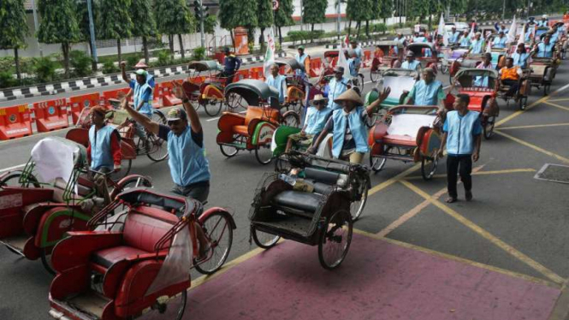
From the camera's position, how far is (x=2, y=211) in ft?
20.5

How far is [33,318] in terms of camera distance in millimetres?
5461

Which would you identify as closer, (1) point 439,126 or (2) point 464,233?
(2) point 464,233

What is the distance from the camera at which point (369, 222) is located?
8031 mm

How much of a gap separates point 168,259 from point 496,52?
19.2 metres

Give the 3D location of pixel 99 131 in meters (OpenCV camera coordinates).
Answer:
(-2.67, -0.41, 7.66)

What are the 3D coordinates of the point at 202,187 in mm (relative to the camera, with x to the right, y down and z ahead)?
(-1010, 342, 6508)

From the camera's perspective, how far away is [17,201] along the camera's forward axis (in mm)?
6348

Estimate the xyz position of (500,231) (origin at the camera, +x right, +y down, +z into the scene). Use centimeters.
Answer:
(313, 104, 768)

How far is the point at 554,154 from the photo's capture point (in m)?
11.8

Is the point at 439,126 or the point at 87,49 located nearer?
the point at 439,126

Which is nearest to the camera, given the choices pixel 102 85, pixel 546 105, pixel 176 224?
pixel 176 224

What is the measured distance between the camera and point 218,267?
6.51 metres

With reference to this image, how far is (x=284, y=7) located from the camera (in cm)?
4238

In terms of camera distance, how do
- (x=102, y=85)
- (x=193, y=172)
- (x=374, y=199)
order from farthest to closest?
(x=102, y=85) > (x=374, y=199) > (x=193, y=172)

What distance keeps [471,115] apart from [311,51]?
112 feet

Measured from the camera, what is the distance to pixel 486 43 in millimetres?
26328

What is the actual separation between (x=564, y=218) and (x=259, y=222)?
4.91 meters

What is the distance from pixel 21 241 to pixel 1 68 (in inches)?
916

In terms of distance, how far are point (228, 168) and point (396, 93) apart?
19.9 ft

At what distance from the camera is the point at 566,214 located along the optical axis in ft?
27.2

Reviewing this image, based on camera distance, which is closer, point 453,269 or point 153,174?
point 453,269

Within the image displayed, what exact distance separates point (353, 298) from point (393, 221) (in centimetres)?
253
